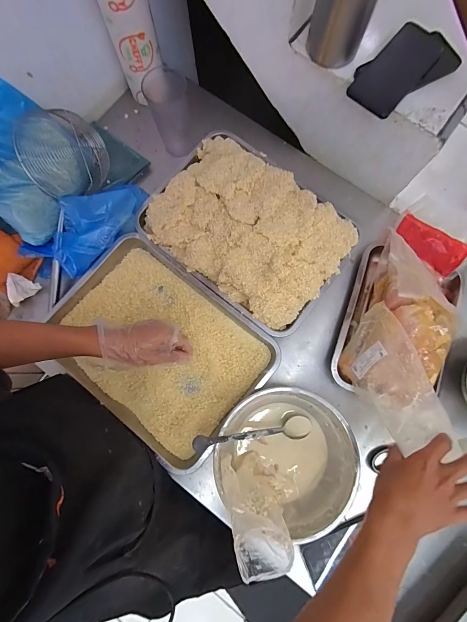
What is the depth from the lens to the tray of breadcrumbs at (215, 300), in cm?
58.1
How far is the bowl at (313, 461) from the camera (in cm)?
54.3
